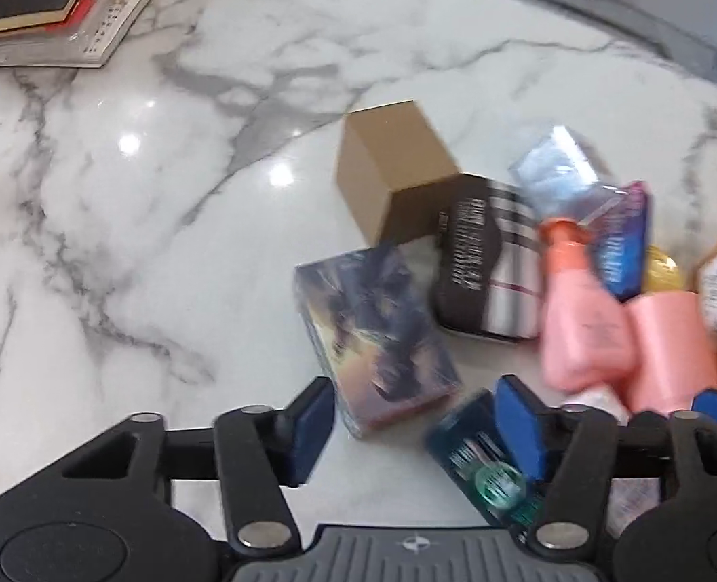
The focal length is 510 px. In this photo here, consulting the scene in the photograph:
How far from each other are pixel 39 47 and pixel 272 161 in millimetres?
236

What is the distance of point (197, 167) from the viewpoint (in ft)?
0.959

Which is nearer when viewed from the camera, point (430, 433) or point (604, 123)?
point (430, 433)

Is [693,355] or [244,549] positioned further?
[693,355]

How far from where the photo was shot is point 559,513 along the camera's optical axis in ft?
0.209

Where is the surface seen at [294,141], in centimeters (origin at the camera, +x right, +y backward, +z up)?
(-4.2, -31.1, 9.4)

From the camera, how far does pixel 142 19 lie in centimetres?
35.0

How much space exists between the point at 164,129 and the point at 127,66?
81 millimetres

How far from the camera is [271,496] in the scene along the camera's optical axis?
2.90 inches

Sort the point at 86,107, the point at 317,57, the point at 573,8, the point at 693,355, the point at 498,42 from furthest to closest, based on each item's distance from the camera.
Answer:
1. the point at 573,8
2. the point at 498,42
3. the point at 317,57
4. the point at 86,107
5. the point at 693,355

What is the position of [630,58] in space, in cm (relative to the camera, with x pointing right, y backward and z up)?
(28.2, -43.7, 24.5)

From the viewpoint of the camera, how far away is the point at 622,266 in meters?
0.259

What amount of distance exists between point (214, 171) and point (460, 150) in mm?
163

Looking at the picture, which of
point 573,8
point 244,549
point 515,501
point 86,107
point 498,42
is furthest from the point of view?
point 573,8

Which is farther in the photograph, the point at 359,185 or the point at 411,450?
the point at 359,185

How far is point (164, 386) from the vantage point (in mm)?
232

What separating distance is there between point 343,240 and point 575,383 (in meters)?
0.147

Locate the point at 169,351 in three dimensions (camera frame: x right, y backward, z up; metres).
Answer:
(-0.095, -0.241, -0.030)

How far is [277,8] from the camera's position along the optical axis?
376mm

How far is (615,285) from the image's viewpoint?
0.257 metres

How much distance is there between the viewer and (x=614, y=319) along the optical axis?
23.9cm

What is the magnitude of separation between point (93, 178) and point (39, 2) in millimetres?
175

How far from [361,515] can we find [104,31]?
38.0 cm
